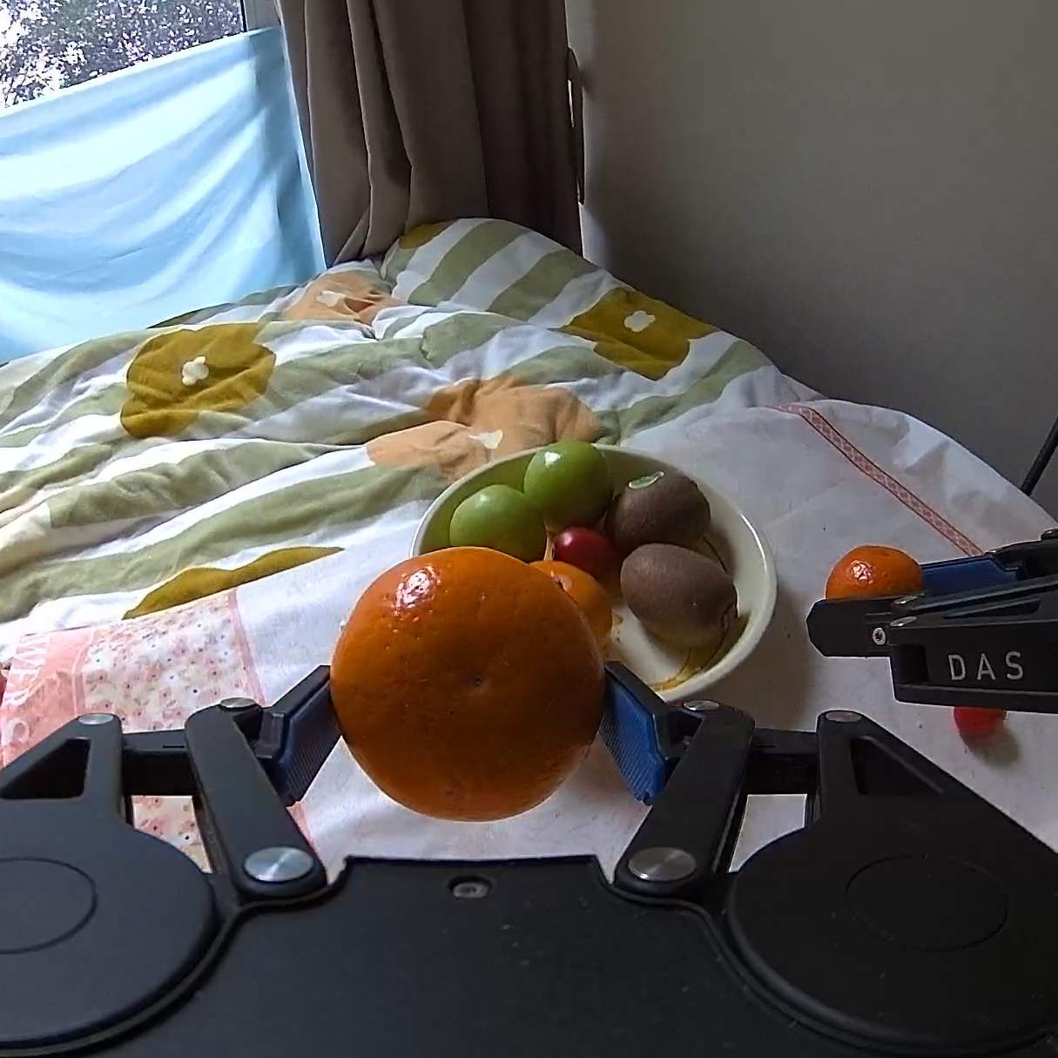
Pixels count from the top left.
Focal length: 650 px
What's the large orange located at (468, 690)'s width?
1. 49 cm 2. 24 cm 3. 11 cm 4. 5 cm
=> 4
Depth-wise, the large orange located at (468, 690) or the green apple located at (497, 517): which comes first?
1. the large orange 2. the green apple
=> 1
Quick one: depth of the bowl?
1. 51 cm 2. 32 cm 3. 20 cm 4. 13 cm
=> 2
